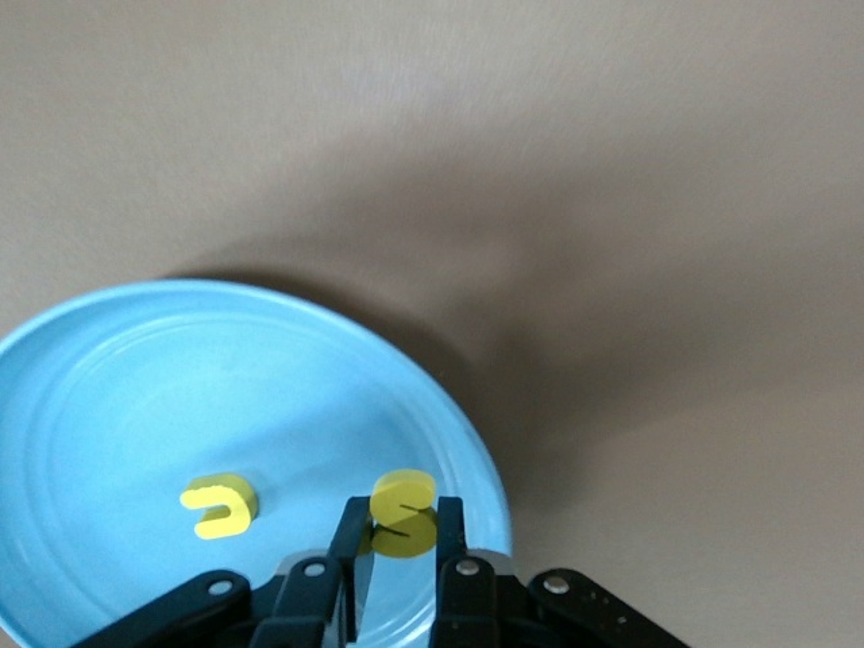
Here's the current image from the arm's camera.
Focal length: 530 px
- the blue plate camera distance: 7.2 in
